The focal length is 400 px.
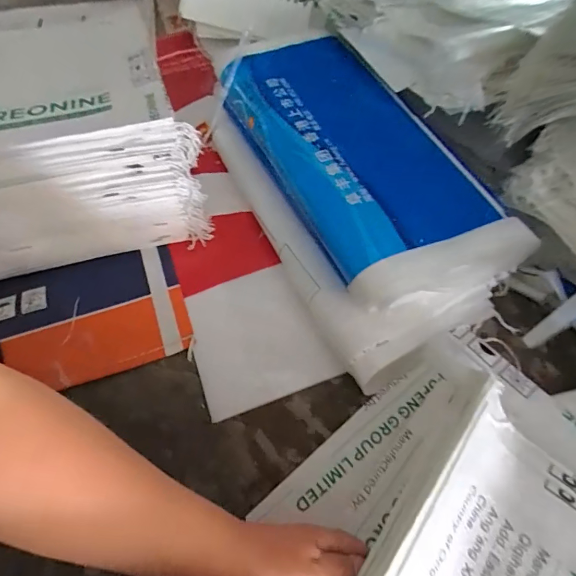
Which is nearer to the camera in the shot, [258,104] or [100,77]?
[258,104]

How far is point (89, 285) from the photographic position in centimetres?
64.8

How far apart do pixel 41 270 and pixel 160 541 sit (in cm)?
50.5

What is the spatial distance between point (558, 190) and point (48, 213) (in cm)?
75.1

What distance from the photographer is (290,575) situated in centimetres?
31.9

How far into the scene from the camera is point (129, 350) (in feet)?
1.921

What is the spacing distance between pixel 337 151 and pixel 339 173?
4.5 cm

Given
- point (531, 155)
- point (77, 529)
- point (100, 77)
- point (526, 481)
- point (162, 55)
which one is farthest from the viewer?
point (162, 55)

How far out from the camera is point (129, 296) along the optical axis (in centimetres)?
64.0

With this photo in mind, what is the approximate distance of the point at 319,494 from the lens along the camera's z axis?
1.541 feet

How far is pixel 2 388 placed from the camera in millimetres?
275

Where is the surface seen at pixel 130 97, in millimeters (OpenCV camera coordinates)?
(-353, -425, 889)

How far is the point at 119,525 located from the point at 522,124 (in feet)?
2.246

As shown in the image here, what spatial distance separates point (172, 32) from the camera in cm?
113.1

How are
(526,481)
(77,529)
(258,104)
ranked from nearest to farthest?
(77,529) → (526,481) → (258,104)

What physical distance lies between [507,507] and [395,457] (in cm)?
13.0

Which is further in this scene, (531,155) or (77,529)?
(531,155)

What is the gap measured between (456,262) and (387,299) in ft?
0.382

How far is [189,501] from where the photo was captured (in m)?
0.327

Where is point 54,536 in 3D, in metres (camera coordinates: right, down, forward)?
(-0.167, 0.178, 0.285)

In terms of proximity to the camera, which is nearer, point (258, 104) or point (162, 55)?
point (258, 104)

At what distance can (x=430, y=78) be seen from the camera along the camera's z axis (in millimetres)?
676

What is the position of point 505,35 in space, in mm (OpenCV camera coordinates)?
(348, -404, 636)
